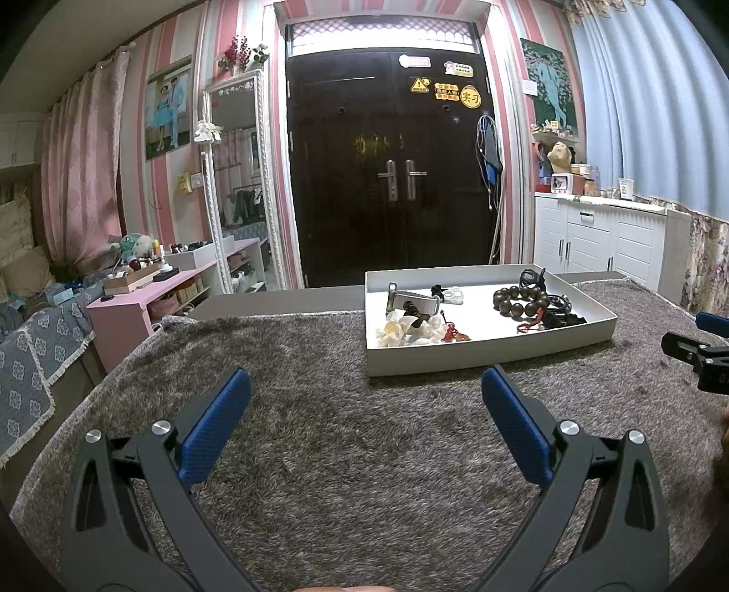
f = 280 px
Of the spot at pixel (x=321, y=139) and the spot at pixel (x=164, y=264), is the latter farther from the camera?
Answer: No
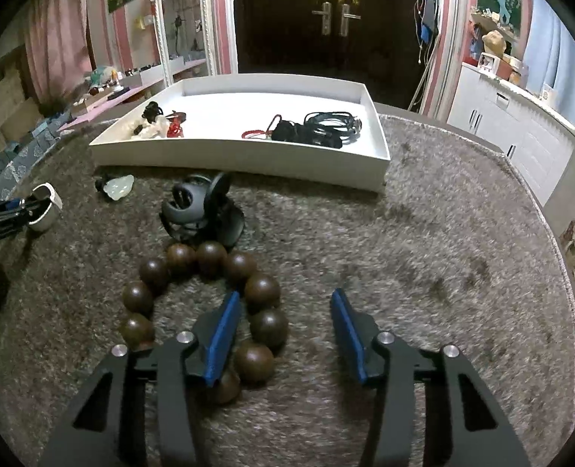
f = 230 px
Of the spot at pixel (x=150, y=231) and the spot at pixel (x=306, y=415), is the latter farther from the camera?
Answer: No
